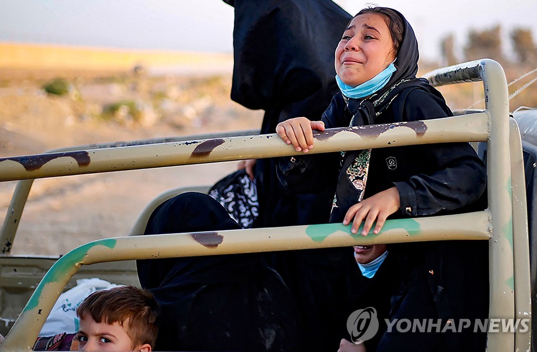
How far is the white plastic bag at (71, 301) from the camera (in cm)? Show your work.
Opposite edges: (38, 335), (124, 285)
Actual size ~ 39.6 cm
Apparent size = sqrt((124 - 38)**2 + (335 - 285)**2) = 99 px
Focal length ~ 580 px
Depth = focal length * actual size / apparent size = 580 * 39.6 / 99 = 232.0 cm
